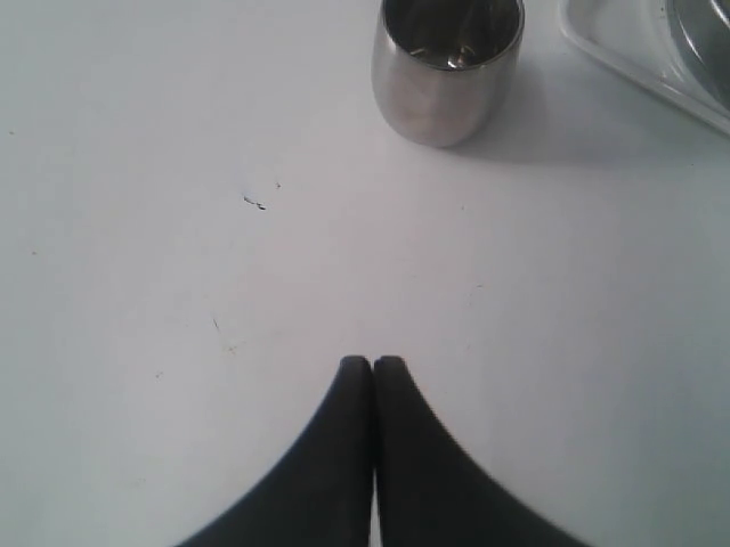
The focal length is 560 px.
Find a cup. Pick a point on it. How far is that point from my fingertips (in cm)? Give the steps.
Where the fingertips would meet: at (370, 397), depth ≈ 12.0 cm
Cup: at (445, 56), depth ≈ 31.8 cm
Ahead = object depth - fingertip depth = 31.8 - 12.0 = 19.8 cm
Right of the fingertips ≈ 4.5 cm
Down from the fingertips ≈ -14.0 cm
Distance = √(ahead² + right² + down²) = √(19.8² + 4.5² + (-14.0)²) = 24.7 cm
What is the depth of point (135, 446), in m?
0.257
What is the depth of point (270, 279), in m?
0.288
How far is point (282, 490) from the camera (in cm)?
7.1
